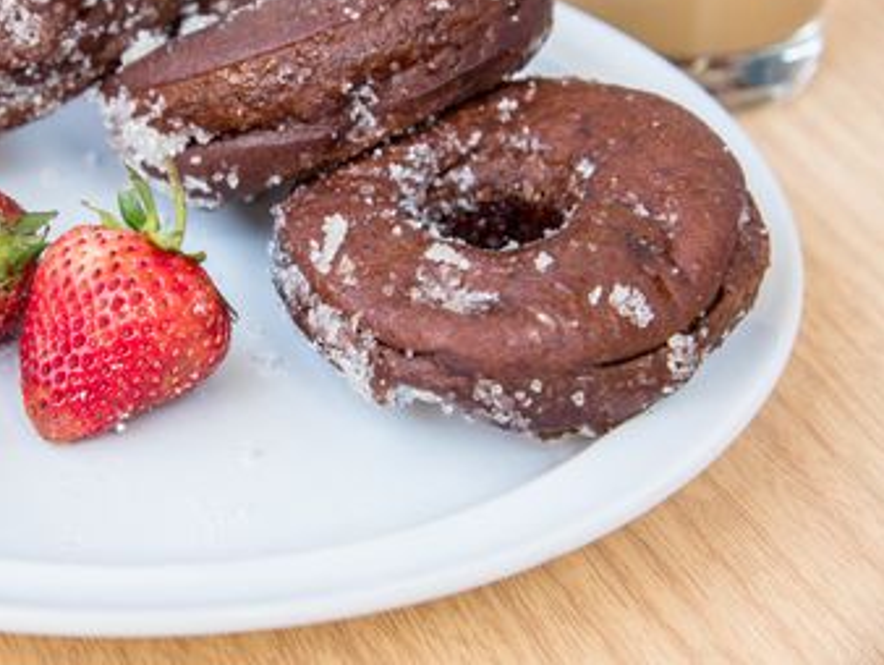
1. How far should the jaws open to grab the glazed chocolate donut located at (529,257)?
The glazed chocolate donut located at (529,257): about 7.5 cm.
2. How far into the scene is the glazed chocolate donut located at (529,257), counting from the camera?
About 39.1 cm from the camera.
